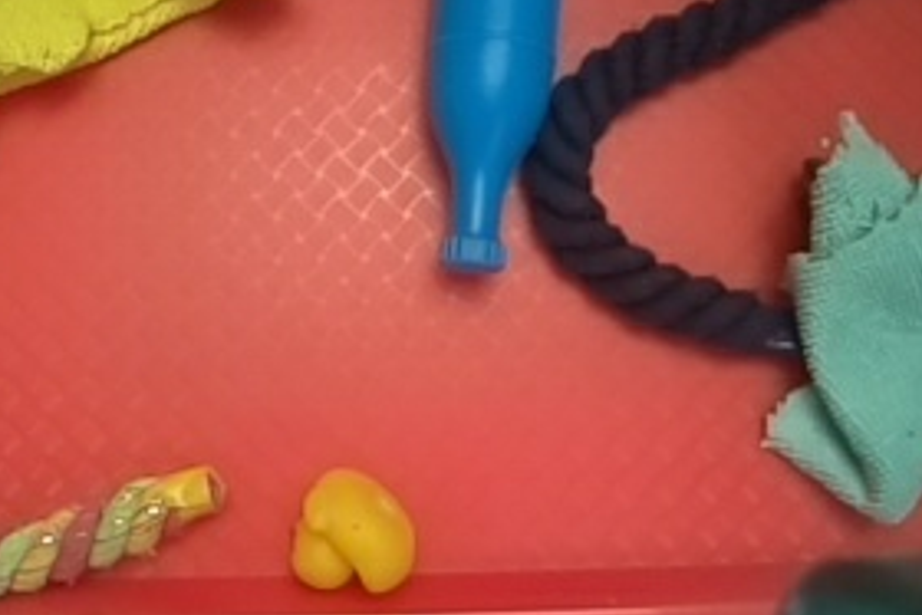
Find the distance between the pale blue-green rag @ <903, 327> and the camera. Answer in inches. 10.6 inches
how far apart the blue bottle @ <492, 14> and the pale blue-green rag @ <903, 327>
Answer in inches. 5.1 inches
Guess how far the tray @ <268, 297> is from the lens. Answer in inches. 10.9 inches
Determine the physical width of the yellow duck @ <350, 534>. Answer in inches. 1.1 inches
